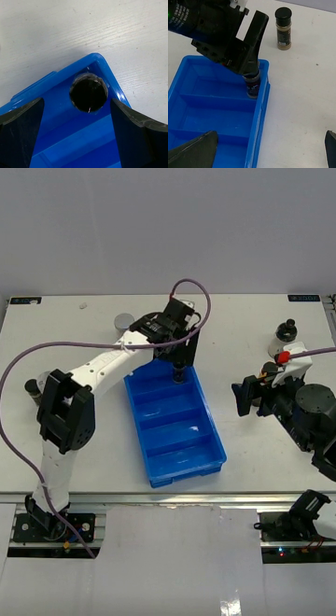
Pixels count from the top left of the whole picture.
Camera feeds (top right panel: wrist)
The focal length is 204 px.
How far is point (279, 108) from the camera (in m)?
0.484
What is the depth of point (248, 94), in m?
0.487
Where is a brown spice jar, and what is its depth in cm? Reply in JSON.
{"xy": [283, 28], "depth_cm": 51.0}
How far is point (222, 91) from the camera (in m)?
0.506
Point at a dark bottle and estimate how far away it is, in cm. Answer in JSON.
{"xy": [251, 85], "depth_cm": 44.7}
